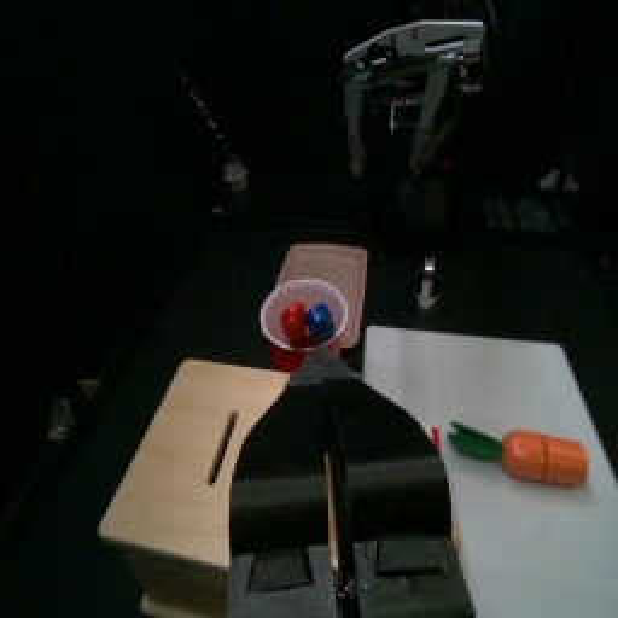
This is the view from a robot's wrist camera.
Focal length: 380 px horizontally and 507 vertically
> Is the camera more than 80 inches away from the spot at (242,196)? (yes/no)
No.
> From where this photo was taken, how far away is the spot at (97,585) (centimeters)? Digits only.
36.2
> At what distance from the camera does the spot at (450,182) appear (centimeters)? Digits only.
71.3
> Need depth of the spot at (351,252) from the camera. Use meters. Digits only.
0.698
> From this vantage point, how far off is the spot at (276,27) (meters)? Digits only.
0.791
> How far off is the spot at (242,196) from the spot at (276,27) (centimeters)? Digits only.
27.6
